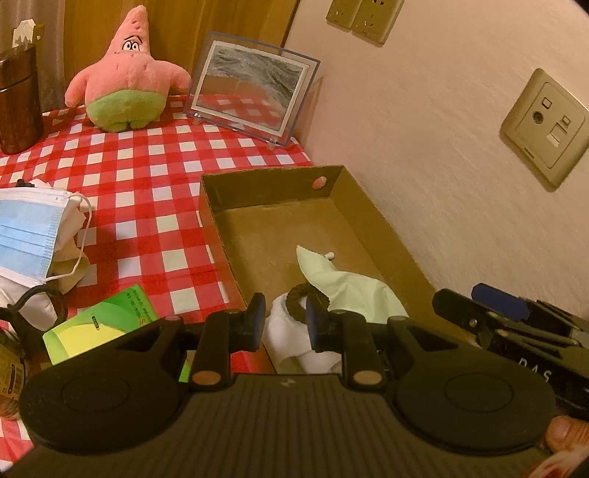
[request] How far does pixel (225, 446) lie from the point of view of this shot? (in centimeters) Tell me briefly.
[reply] 3.8 cm from the camera.
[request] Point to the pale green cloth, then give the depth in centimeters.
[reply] (349, 287), 27.4 cm
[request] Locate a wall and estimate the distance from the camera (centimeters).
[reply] (441, 128), 26.1 cm
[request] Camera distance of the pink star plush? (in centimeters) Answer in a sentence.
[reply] The pink star plush sits about 33.4 cm away.
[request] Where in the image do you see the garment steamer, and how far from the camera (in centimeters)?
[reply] I can't answer that: there isn't a garment steamer in the photo.
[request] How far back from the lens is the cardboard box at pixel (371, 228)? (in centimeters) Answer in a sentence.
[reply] Its depth is about 36.1 cm.
